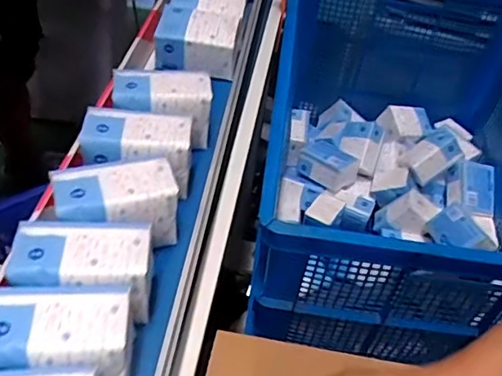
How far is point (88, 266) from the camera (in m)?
0.47
